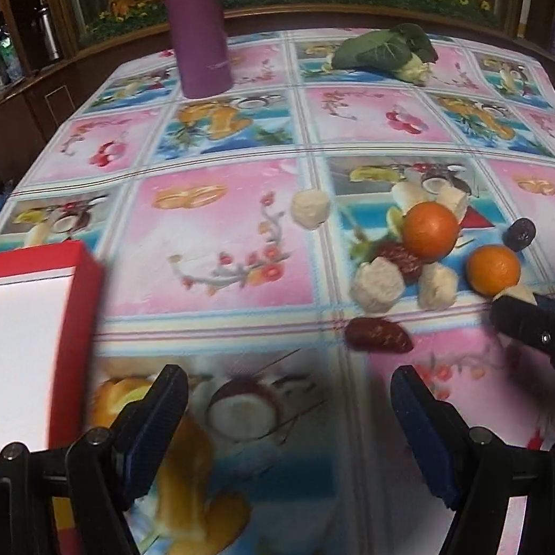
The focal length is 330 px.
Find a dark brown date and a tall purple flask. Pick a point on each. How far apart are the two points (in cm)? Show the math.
Dark brown date: pixel (365, 333), depth ≈ 14.0 cm
Tall purple flask: pixel (199, 16), depth ≈ 24.7 cm
Difference in the image plane ≈ 32.1 cm
Depth difference = 24.7 − 14.0 = 10.7 cm
Total distance = √(difference in the image plane² + depth difference²) = √(32.1² + 10.7²) = 33.8 cm
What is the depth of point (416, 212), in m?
0.16
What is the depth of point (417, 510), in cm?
10.4
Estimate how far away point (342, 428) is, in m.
0.13
